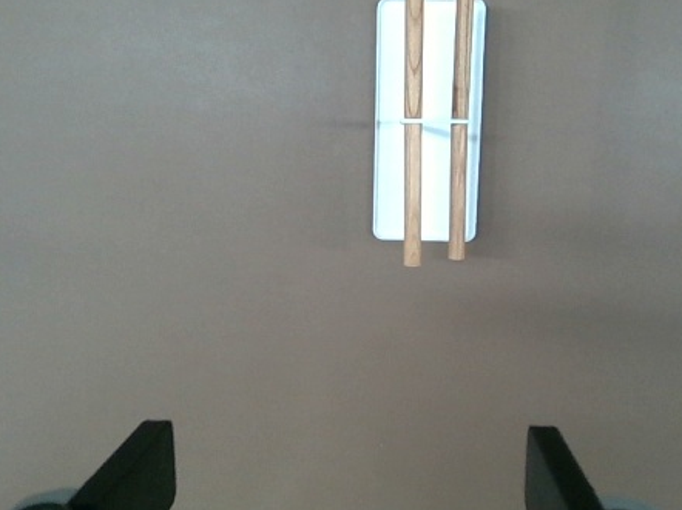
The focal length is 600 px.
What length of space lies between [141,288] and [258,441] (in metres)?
0.213

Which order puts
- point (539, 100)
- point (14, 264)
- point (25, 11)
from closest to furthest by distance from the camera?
point (539, 100) → point (25, 11) → point (14, 264)

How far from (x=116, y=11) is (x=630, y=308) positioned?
24.07 inches

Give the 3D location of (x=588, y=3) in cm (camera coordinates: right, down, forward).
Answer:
(24.2, -24.6, 55.6)

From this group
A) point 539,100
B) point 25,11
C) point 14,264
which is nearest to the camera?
point 539,100

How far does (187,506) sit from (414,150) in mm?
500

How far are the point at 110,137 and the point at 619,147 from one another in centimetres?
52.4

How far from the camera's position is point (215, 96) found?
0.616 meters

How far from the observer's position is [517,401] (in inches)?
25.34

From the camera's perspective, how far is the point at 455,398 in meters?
0.651

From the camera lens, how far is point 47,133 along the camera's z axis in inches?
25.31

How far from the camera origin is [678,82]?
561 millimetres

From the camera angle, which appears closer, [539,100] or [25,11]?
[539,100]

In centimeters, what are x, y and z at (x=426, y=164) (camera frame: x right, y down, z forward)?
(8.2, -8.7, 56.2)

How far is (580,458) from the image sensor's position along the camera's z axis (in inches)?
25.51

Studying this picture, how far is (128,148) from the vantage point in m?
0.637

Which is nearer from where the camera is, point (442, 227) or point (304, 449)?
point (442, 227)

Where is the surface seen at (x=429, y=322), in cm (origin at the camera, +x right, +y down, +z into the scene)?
(9.6, 7.2, 63.8)

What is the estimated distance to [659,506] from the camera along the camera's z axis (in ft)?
2.126

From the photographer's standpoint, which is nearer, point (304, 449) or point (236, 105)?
point (236, 105)

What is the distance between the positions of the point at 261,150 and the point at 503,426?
0.396 m

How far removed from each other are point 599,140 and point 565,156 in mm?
37

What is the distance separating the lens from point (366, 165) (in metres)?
0.613
